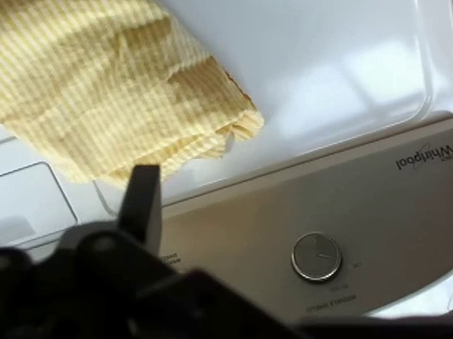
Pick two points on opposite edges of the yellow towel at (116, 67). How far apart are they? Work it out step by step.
Physical span: about 18.0 cm
Endpoints: (47, 158), (163, 7)
Apparent span = sqrt((163 - 47)^2 + (158 - 7)^2) = 190 px
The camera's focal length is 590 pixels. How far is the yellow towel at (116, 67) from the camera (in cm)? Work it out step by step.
Distance from the camera = focal length * physical span / apparent span = 590 * 18.0 / 190 = 55.9 cm
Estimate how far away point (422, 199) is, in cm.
60.6
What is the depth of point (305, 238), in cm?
60.8
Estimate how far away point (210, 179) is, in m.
0.67
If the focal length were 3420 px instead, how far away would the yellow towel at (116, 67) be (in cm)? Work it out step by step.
Distance from the camera = focal length * physical span / apparent span = 3420 * 18.0 / 190 = 324.0 cm
